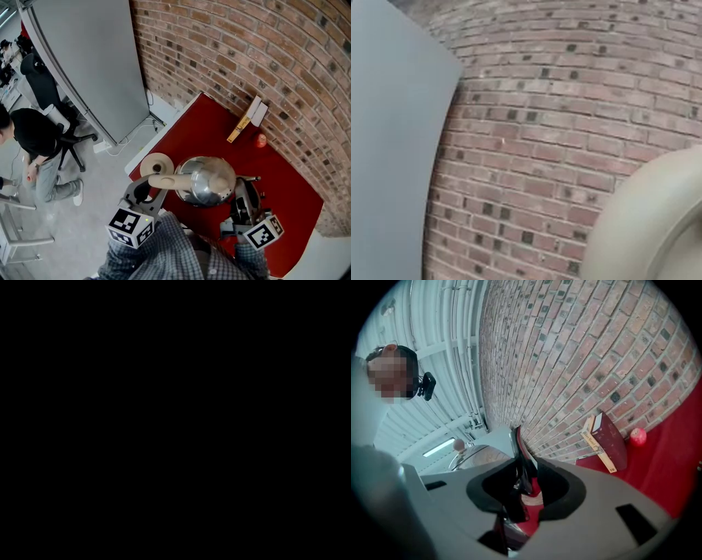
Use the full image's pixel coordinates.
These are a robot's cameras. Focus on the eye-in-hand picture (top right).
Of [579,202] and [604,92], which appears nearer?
[579,202]

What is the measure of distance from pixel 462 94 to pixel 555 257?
759mm

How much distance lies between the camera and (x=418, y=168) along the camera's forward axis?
77.2cm

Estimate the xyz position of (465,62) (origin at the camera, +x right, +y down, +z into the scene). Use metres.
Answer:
(-0.285, -0.356, 1.028)

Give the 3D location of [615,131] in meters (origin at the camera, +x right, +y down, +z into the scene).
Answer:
(0.268, -0.037, 0.621)

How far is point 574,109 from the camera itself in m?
0.706

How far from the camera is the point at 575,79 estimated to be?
74.2 cm

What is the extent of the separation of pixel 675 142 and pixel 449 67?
2.729 ft

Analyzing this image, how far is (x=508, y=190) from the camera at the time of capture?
0.725 metres

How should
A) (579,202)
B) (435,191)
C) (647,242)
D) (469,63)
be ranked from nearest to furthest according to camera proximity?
(647,242), (579,202), (435,191), (469,63)

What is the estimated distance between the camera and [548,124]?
0.731 m

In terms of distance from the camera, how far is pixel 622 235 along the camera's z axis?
0.244 ft

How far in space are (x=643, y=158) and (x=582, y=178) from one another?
200 millimetres

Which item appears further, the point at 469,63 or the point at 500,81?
the point at 469,63

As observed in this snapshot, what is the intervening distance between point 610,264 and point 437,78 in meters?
0.864

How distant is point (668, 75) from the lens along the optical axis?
605 mm

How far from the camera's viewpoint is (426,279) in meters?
0.811

